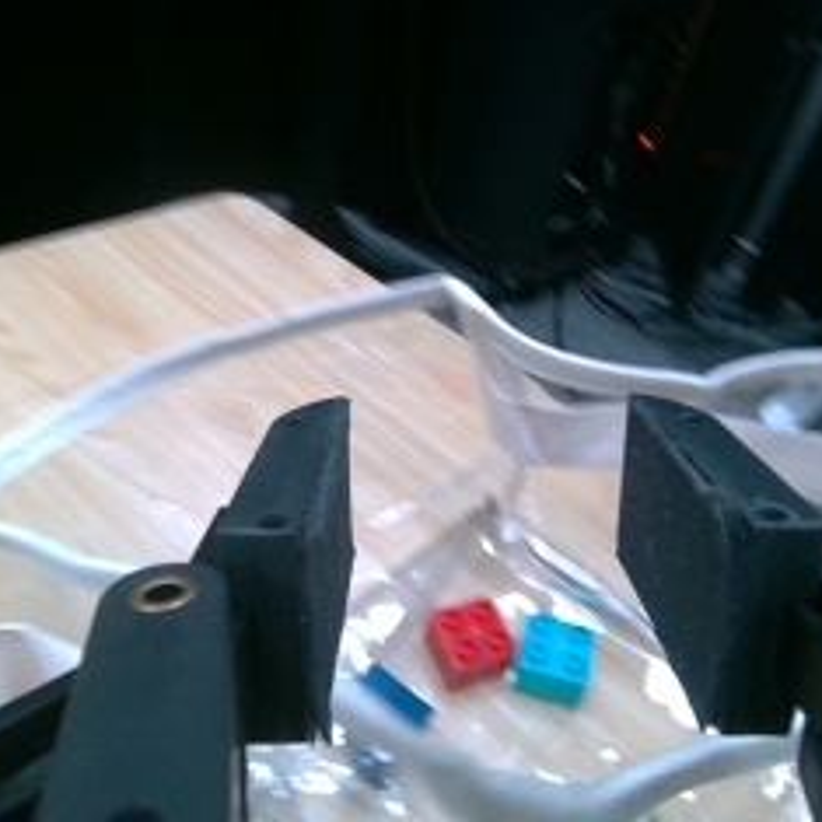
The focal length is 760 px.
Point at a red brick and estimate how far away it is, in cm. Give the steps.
Pixel: (473, 645)
Endpoints: (456, 602), (483, 681)
Apparent size = √((483 − 456)² + (681 − 602)²) = 83 px
Actual size ≈ 3.6 cm
Depth = focal length × actual size ÷ apparent size = 760 × 3.6 ÷ 83 = 33.0 cm
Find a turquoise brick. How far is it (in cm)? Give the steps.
Pixel: (557, 659)
Endpoints: (541, 699), (567, 623)
Apparent size = √((567 − 541)² + (699 − 623)²) = 80 px
Actual size ≈ 3.5 cm
Depth = focal length × actual size ÷ apparent size = 760 × 3.5 ÷ 80 = 33.2 cm
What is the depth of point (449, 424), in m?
0.474
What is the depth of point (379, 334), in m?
0.534
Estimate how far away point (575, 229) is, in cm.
193.8
